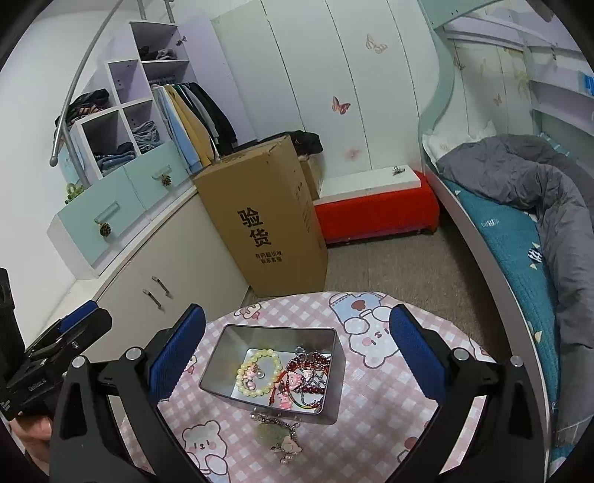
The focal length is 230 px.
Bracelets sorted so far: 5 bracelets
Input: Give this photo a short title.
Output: Box of Beaded Jewellery in a Bedroom
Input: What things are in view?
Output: There is a round table with a checked cloth, a grey box of beaded jewellery, a large cardboard box, cabinets with hanging clothes, and a bed with bedding.
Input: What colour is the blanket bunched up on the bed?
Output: The bunched-up blanket is grey.
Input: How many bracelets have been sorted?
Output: 5 bracelets
Input: what depth is the tall cardboard box @ (267, 223) at
Roughly is fine. Answer in a sentence.
Output: The scene depth at the tall cardboard box @ (267, 223) is 107cm.
